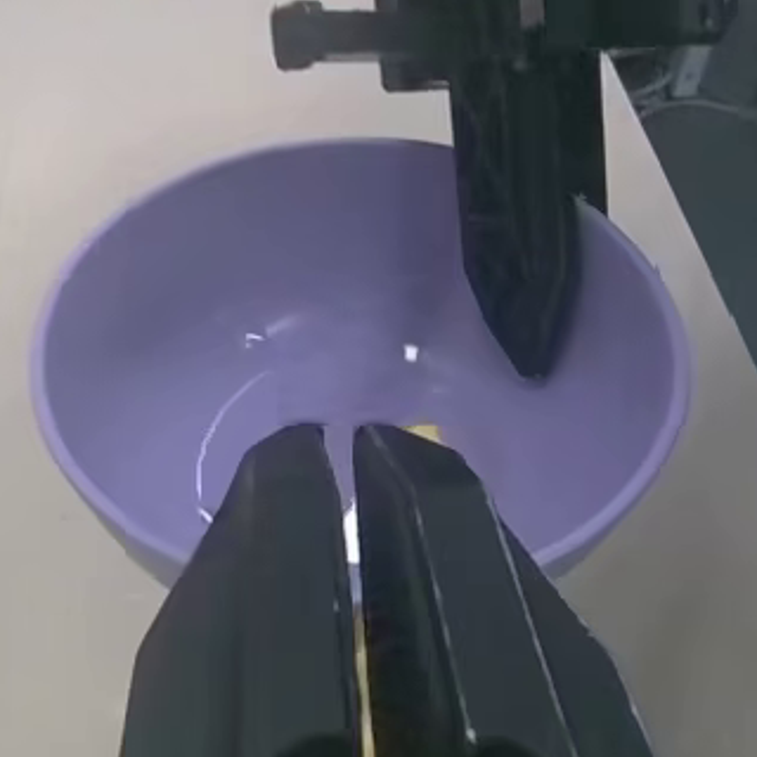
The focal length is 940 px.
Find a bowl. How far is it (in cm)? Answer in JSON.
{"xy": [285, 287], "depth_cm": 23.2}
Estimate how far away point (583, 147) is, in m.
0.201
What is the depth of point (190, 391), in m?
0.220
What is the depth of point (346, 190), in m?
0.223
